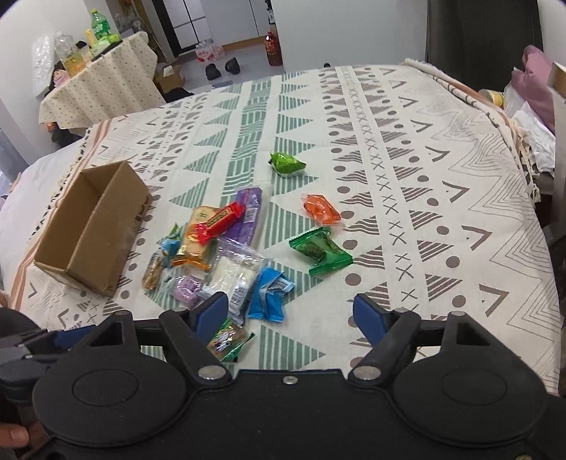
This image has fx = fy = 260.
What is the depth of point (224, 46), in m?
2.252
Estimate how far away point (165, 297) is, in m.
0.321
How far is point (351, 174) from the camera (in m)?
0.388
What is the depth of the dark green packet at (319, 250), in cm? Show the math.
Actual size ≈ 5.4 cm
Endpoints: (307, 231), (333, 270)
Size in the image = √((333 - 307)² + (270 - 231)²) = 47 px
Distance from the camera = focal length × actual size / size in the image = 260 × 5.4 / 47 = 29.9 cm
